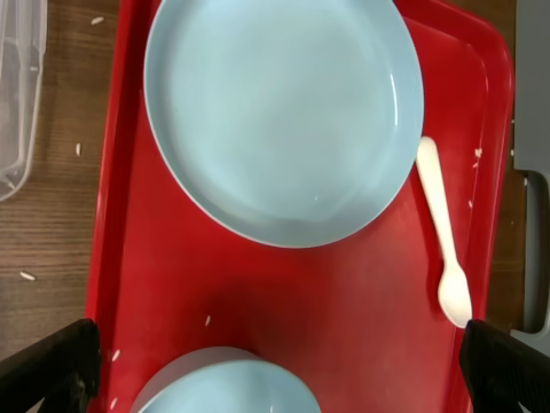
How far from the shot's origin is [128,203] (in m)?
0.211

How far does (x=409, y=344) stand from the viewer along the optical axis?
296 mm

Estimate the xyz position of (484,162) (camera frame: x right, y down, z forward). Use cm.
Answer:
(17.9, -3.8, 31.1)

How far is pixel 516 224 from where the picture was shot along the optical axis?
33.9 centimetres

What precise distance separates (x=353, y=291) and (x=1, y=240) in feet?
0.716

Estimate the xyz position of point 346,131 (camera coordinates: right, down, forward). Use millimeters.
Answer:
(50, -52, 258)

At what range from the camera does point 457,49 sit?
0.968ft

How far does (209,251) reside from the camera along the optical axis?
0.230 metres

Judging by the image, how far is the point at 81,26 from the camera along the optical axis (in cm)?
19.9

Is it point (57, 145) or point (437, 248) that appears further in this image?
point (437, 248)

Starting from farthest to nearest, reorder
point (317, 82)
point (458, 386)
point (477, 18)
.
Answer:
point (458, 386) > point (477, 18) > point (317, 82)

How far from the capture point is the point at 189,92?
21.5cm

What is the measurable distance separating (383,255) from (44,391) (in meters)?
0.242

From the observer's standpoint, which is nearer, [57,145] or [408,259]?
[57,145]

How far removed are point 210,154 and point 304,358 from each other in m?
0.155

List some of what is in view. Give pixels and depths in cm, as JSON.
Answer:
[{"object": "round light blue plate", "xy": [283, 115], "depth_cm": 24.0}, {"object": "red tray", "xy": [376, 310], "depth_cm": 28.1}, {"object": "bench", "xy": [42, 264], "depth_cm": 19.9}, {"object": "white plastic spoon", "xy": [444, 234], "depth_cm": 29.0}]

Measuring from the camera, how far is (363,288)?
27.6 cm

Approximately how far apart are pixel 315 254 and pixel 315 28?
0.495 ft
